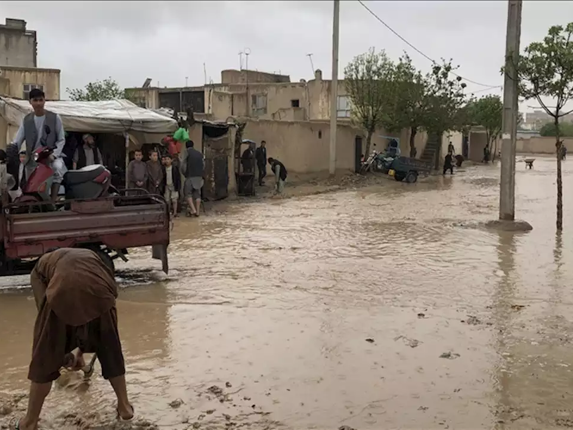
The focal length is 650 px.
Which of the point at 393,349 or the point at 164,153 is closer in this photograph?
the point at 393,349

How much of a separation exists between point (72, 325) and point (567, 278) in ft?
24.0

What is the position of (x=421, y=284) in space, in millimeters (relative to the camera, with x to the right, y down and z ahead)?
(1827, 933, 8676)

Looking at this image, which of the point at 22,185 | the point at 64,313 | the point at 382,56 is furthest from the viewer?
the point at 382,56

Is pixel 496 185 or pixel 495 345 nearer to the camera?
pixel 495 345

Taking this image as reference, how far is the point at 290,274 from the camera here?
9.31 metres

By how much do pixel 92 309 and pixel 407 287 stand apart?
523cm

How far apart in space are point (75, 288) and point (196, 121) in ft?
48.3

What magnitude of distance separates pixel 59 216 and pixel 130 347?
7.93 ft

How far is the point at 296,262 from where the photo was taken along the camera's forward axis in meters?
10.2

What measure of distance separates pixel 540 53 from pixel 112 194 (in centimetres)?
920

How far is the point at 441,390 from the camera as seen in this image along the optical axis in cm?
497

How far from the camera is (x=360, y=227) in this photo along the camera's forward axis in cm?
1426

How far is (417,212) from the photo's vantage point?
681 inches

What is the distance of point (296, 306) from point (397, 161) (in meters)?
22.3

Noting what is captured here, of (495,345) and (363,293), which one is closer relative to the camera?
(495,345)

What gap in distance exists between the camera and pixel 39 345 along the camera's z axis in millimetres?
4141

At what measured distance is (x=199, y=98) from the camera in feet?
147

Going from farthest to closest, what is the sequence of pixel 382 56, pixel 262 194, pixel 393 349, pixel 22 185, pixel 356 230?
1. pixel 382 56
2. pixel 262 194
3. pixel 356 230
4. pixel 22 185
5. pixel 393 349

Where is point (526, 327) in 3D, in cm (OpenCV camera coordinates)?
(249, 117, 667)

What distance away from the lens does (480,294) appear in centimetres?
814

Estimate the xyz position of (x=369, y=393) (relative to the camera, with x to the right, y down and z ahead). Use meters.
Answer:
(0.64, 1.37, 4.94)

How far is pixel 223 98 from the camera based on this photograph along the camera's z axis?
43931 millimetres
